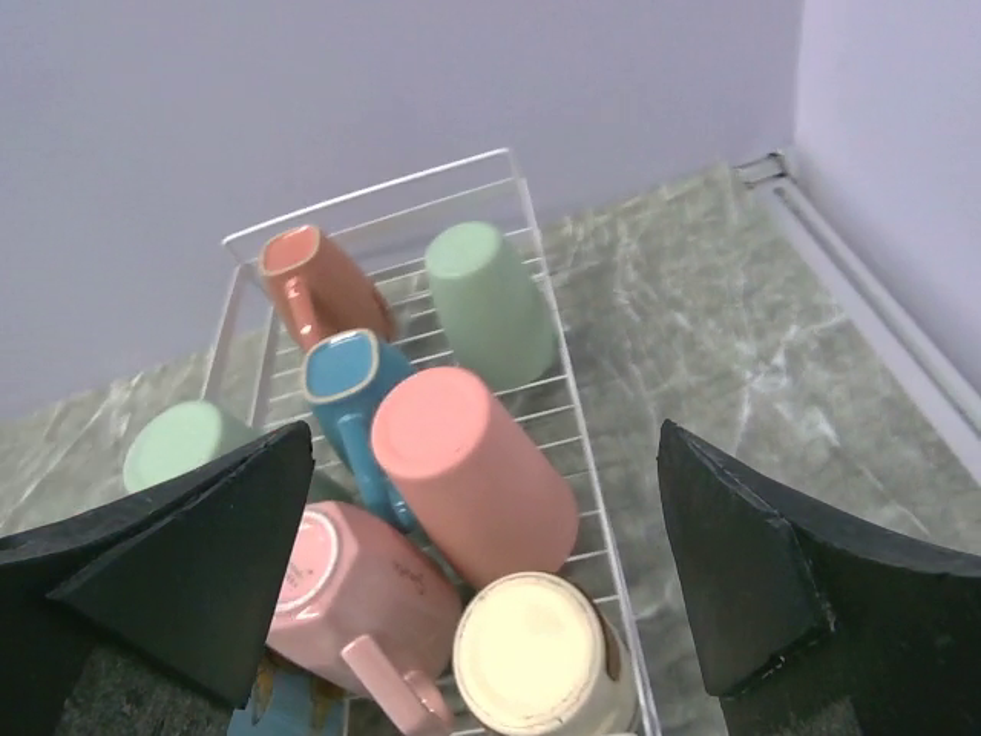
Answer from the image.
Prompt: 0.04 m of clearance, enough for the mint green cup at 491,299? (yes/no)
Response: no

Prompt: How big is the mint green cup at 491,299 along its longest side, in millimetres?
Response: 115 mm

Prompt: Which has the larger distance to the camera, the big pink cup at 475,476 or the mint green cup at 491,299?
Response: the mint green cup

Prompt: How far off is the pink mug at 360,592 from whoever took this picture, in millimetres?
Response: 268 mm

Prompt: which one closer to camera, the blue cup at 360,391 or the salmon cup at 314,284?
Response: the blue cup

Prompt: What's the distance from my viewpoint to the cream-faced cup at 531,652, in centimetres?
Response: 24 cm

